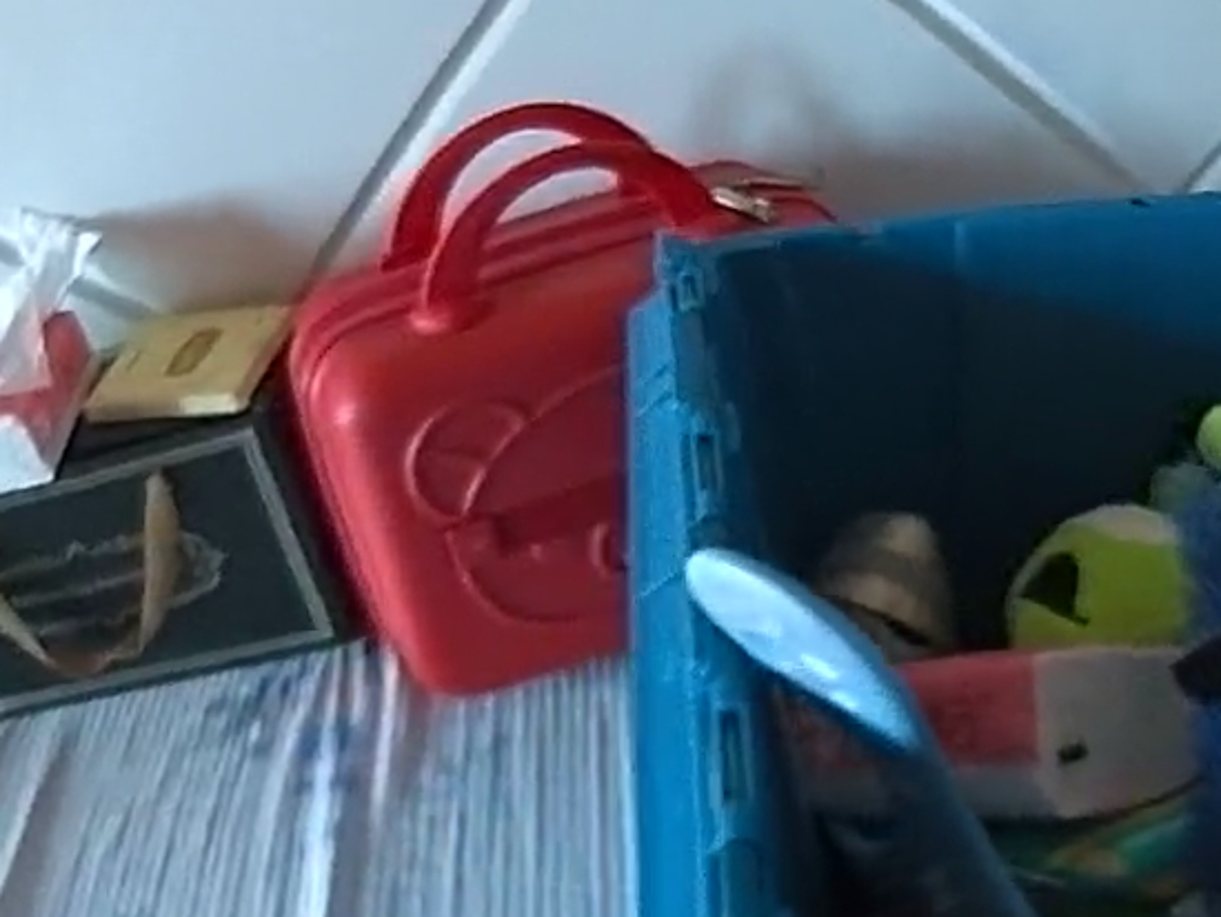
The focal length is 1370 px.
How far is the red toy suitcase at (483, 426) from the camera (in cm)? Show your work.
Actual span: about 30.9 cm
Edges: (381, 645), (627, 123)
Apparent span = sqrt((627 - 381)^2 + (645 - 123)^2) = 577 px
Depth = focal length * actual span / apparent span = 1370 * 30.9 / 577 = 73.4 cm
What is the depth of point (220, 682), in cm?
85.1
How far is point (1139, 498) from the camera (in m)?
0.584
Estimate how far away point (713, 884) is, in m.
0.303
